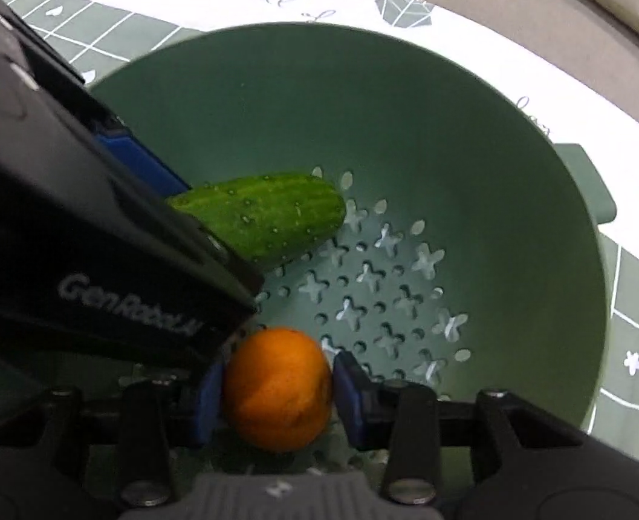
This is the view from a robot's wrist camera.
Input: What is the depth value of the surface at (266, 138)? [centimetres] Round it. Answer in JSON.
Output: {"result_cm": 20}
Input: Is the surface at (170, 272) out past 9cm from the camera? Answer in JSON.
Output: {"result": false}
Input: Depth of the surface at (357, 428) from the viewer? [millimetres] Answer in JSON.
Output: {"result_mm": 100}
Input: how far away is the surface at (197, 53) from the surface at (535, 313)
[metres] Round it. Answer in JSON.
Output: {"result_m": 0.16}
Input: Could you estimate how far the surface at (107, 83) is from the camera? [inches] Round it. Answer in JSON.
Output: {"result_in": 6}
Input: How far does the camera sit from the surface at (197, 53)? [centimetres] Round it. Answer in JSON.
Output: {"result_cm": 16}
